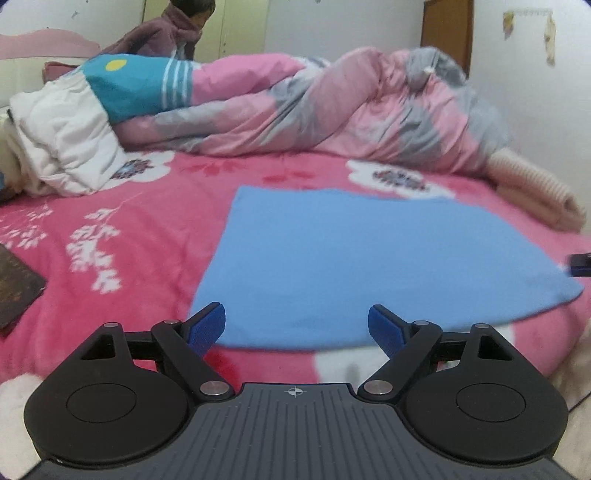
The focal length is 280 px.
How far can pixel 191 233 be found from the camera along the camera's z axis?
277 millimetres

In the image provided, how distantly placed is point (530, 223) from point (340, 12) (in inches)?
100.77

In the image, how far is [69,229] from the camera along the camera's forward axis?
255 mm

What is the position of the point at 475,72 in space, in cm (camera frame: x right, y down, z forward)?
(138.1, -132.8, 149.9)

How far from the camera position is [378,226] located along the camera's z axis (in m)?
0.33

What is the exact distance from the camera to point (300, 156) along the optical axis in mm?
612

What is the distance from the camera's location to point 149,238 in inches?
10.12

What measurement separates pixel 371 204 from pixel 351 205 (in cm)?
3.4

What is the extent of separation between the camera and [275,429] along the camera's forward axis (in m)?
0.05

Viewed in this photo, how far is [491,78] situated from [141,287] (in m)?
2.28

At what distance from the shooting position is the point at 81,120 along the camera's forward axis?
38.1 cm

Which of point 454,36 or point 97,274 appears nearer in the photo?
point 97,274

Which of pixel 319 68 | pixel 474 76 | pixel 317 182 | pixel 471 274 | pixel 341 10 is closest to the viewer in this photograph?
pixel 471 274

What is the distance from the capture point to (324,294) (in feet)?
0.70

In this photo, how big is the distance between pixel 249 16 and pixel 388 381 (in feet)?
7.83

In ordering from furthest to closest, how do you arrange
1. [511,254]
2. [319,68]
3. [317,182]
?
[319,68], [317,182], [511,254]

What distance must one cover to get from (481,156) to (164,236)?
825mm

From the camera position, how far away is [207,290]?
0.650ft

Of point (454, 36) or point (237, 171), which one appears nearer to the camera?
point (237, 171)

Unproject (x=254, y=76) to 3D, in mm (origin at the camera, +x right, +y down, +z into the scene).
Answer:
(-107, -431, 614)

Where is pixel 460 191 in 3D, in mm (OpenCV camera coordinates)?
(392, -126, 573)

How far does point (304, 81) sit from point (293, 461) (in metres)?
0.71

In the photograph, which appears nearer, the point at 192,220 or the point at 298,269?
the point at 298,269
